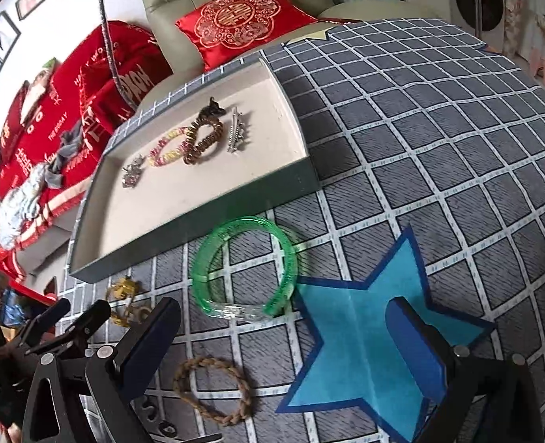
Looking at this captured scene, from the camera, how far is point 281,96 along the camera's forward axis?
0.718ft

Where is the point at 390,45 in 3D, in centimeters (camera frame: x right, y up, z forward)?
(16.2, 25.2, 24.6)

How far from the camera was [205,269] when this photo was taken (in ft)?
0.566

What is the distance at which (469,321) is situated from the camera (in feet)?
0.311

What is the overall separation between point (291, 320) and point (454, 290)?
0.329ft

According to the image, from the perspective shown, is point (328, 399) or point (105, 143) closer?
point (328, 399)

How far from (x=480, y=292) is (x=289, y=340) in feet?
0.396

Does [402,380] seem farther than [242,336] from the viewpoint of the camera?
No

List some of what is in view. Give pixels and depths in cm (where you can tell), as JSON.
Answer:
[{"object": "brown braided bracelet", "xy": [214, 387]}, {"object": "blue star sticker", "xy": [368, 340], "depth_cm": 11.5}, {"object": "shallow cream-lined tray", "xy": [194, 214], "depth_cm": 16.5}, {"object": "green bangle", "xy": [245, 269]}]

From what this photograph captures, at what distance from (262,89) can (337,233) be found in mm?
217

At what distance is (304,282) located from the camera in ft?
0.476

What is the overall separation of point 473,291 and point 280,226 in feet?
0.447

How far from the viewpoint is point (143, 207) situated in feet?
0.799

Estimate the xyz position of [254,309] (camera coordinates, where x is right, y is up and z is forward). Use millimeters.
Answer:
(-11, -53, 141)

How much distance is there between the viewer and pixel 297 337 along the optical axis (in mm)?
131

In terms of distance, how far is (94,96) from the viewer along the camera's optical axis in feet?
2.123

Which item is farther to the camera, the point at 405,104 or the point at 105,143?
the point at 105,143

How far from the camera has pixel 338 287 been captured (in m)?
0.136
